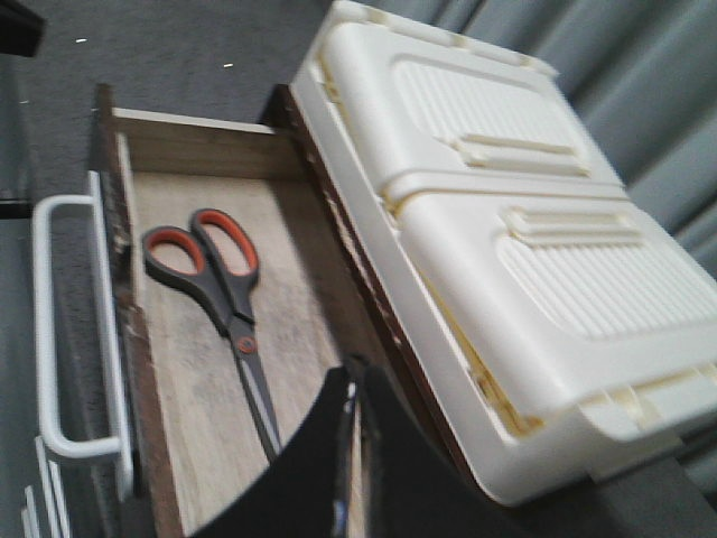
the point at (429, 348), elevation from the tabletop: 20.9 centimeters
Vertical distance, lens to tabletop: 40.3 centimeters
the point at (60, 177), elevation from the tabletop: 0.0 centimeters
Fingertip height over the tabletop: 31.0 centimeters
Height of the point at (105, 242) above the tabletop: 15.6 centimeters
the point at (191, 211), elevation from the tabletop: 11.2 centimeters
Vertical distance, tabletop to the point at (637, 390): 26.4 centimeters
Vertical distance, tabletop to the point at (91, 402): 0.0 centimeters
